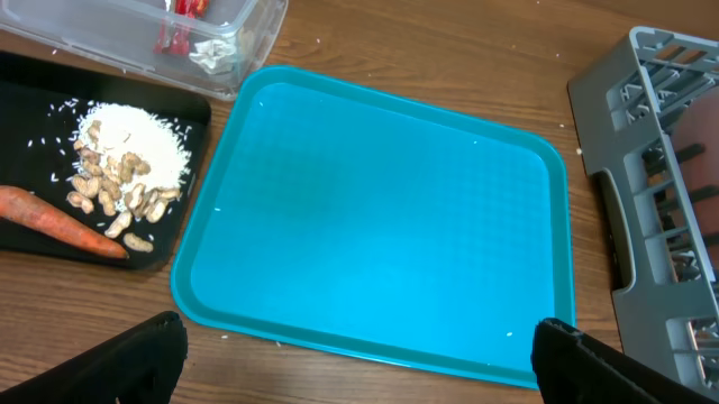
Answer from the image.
the orange carrot at <26, 209> left-right relation to gripper ... left
tool tip to the orange carrot at <26, 209> along axis ... 7.9 inches
